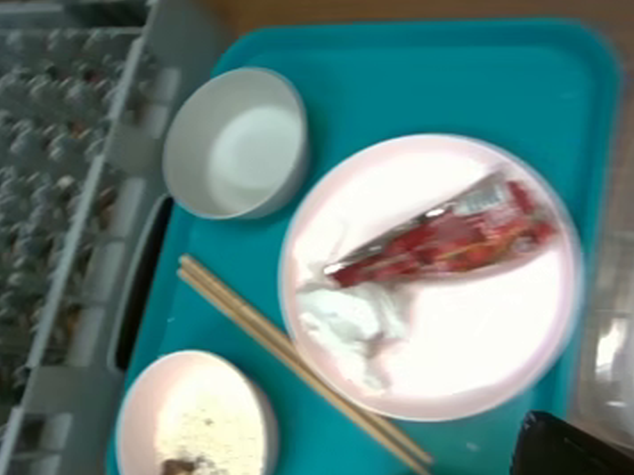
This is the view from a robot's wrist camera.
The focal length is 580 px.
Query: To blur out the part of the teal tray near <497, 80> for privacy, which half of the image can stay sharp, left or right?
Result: left
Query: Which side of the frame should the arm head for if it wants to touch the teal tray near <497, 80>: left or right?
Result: right
